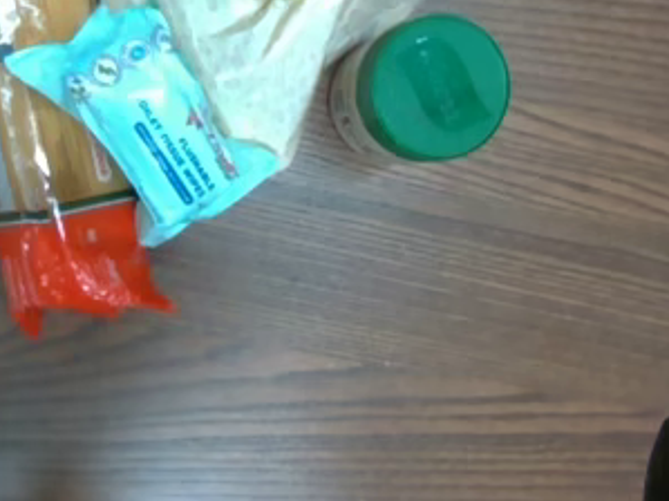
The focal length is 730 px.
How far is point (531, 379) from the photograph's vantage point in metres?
0.450

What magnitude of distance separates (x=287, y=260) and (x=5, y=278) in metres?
0.149

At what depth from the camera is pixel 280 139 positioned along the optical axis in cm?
37.3

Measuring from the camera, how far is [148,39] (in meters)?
0.312

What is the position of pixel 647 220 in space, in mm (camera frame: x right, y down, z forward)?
(185, -19, 453)

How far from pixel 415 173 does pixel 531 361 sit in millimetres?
133

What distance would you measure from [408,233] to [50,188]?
19.9 centimetres

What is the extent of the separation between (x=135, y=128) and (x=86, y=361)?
0.143 m

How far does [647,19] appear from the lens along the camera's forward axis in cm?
43.7

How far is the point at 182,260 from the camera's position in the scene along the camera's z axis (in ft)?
1.294

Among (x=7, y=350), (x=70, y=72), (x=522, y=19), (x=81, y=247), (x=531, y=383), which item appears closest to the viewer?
(x=70, y=72)

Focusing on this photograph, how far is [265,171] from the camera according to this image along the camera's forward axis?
1.229 feet

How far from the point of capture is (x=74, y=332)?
1.268 feet

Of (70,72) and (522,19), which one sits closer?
(70,72)

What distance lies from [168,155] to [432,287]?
0.177m

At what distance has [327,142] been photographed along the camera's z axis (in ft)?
1.325

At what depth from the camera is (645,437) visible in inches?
18.57

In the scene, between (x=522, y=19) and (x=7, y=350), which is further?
(x=522, y=19)

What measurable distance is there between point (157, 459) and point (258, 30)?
0.787 ft

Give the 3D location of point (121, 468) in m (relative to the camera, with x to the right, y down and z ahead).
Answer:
(-0.119, 0.121, 0.402)

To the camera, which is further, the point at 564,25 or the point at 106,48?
the point at 564,25

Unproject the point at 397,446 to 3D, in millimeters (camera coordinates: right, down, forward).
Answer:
(35, 113, 436)

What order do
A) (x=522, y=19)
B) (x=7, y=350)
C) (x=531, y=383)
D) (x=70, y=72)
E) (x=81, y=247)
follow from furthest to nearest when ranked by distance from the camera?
1. (x=531, y=383)
2. (x=522, y=19)
3. (x=7, y=350)
4. (x=81, y=247)
5. (x=70, y=72)
